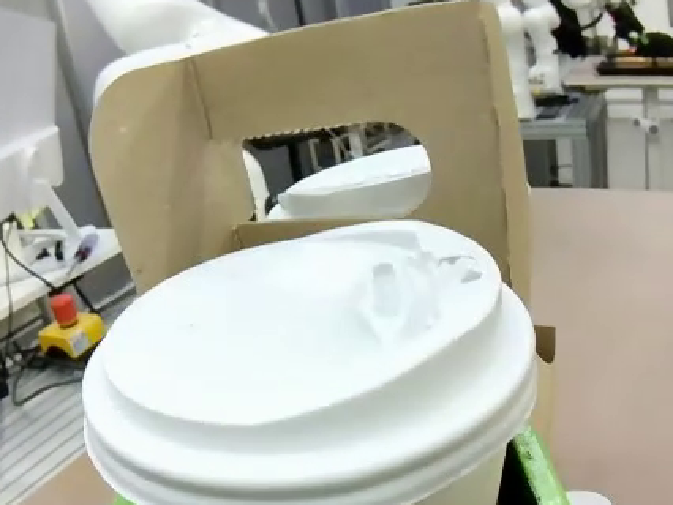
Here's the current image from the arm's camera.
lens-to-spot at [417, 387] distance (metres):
0.09
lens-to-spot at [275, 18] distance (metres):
4.49
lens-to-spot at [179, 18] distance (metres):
0.64
